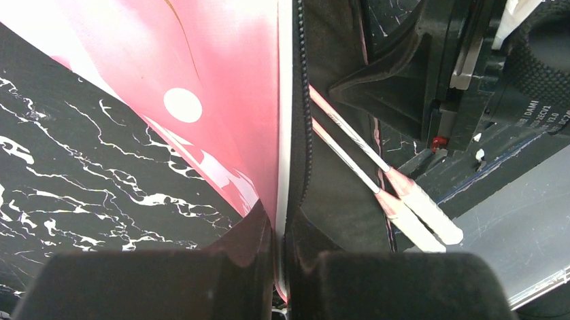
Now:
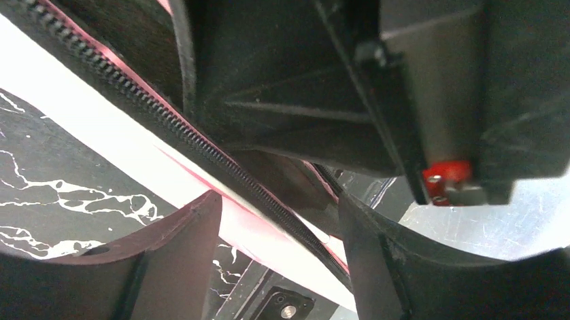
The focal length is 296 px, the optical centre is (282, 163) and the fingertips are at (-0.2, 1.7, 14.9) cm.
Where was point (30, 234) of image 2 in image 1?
[136, 181]
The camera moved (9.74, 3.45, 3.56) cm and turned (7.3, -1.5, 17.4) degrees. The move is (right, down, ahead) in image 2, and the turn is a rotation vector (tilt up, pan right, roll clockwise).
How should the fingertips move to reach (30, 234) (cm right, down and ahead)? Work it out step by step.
In image 1: (136, 181)
Lens distortion: small
Corrected for the turn = (136, 181) rotated by (-7.3, 1.5, -17.4) degrees = (160, 261)
Disparity in x = 160 - 30 = 130 px
Pixels from centre = 160 - 282 = -122 px
Depth = (focal length * move right - pixels from centre * move ahead) / disparity = (296 * 9.74 - (-122) * 3.56) / 130 = (2883.04 - (-434.32)) / 130 = 3317.36 / 130 = 25.5 cm
Right of the camera: about -22.1 cm
Down from the camera: about 6.2 cm
Offset = (right, down, depth) - fingertips = (-22.1, 6.2, 25.5) - (-0.2, 1.7, 14.9) = (-21.9, 4.5, 10.6) cm
Between the fingers? no
